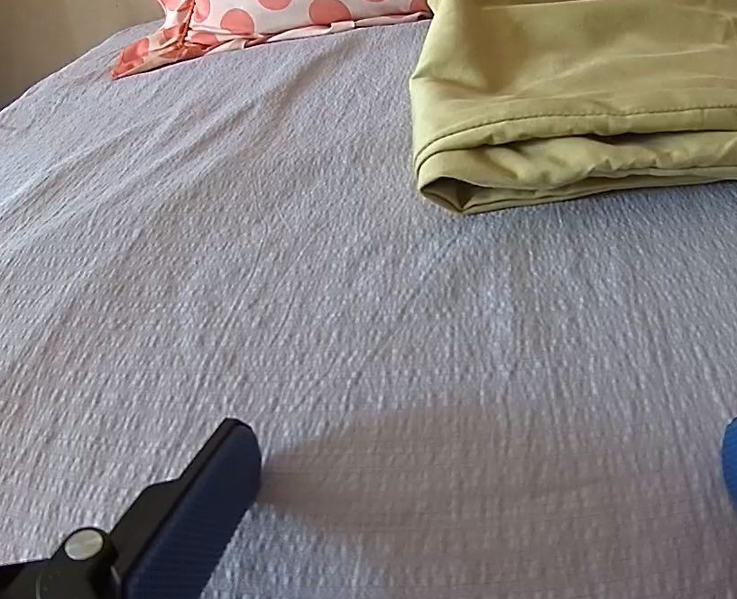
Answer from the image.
Need depth of the point at (542,493) from the camera. (Unit: mm) 112
farther from camera: the point at (322,270) or the point at (636,395)? point at (322,270)
distance from the point at (170,515) to the point at (336,202) in mm? 141
For this image, is the point at (133,234) less than 120 mm away from the camera? Yes or no? No.
Check whether the point at (336,202) lies at a greater depth than the point at (170,515). Yes or no? Yes.
